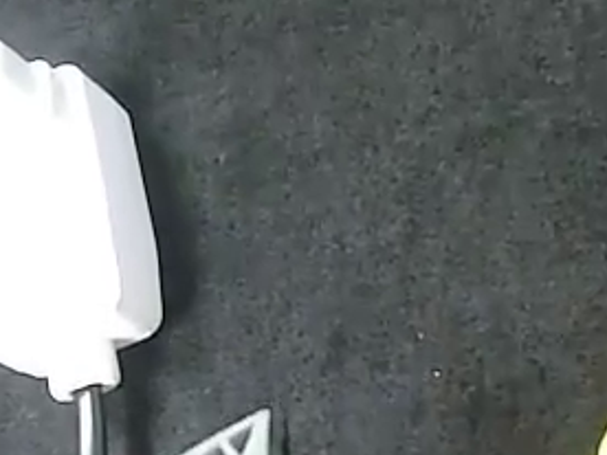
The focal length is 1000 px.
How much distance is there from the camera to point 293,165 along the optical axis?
0.174 meters

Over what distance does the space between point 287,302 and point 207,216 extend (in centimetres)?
2.3

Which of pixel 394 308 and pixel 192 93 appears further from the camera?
pixel 192 93

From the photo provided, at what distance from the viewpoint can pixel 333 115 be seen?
17.5 cm

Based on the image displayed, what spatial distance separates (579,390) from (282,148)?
66mm

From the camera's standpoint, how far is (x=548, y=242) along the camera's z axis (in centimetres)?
15.5

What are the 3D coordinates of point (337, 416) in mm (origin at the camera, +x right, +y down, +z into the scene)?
(5, 30, 157)

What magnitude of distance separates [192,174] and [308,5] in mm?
37

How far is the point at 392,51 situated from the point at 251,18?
0.029 m

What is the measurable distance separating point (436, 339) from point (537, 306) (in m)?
0.016

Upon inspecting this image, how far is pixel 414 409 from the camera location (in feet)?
0.504

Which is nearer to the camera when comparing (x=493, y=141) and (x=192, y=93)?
(x=493, y=141)

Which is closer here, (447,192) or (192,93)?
(447,192)

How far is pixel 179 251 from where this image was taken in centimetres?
17.6

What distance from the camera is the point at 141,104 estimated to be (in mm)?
189

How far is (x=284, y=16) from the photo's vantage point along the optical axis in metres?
0.185

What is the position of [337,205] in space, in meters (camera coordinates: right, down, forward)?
(0.006, -0.004, 0.169)

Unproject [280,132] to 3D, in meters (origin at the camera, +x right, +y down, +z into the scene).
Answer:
(-0.004, -0.017, 0.177)

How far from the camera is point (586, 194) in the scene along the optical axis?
155mm

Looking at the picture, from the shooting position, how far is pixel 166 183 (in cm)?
18.2
